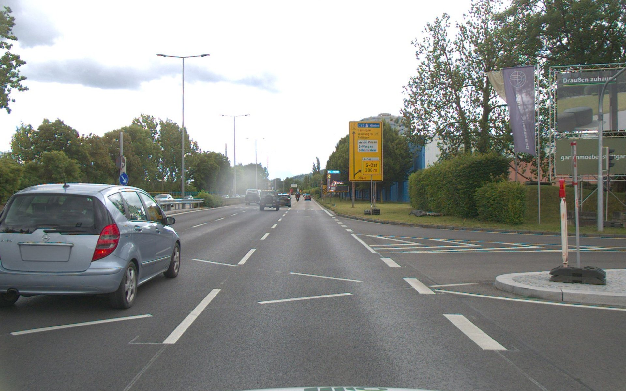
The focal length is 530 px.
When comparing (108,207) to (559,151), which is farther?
(559,151)

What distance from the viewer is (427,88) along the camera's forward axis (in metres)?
41.3

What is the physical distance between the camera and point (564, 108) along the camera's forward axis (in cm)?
2354

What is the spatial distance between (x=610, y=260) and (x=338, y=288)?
8.01 m

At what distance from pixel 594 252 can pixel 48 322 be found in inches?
541

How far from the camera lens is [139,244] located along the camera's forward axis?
7058mm

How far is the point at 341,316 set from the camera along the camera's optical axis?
6.91m

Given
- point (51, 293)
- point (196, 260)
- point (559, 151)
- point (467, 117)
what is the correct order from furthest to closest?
point (467, 117)
point (559, 151)
point (196, 260)
point (51, 293)

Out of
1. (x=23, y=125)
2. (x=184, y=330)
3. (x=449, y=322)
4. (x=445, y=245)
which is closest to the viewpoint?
(x=184, y=330)

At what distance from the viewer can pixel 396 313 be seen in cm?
707

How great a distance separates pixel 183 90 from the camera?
133ft

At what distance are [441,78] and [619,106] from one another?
17989 millimetres

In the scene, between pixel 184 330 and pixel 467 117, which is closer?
pixel 184 330

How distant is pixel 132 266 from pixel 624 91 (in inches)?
909

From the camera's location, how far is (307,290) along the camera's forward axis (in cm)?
868

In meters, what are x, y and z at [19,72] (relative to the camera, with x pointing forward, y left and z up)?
(45.67, 25.93, 9.91)

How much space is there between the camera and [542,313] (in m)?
7.25

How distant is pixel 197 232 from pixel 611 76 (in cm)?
1878

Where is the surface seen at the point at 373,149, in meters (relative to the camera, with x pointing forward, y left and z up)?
(50.45, -5.30, 3.89)

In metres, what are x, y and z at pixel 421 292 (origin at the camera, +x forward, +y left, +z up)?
(8.49, -1.66, -1.55)

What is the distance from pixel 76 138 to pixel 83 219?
72747 mm

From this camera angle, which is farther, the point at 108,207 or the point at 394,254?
the point at 394,254

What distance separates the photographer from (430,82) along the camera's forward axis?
41617mm
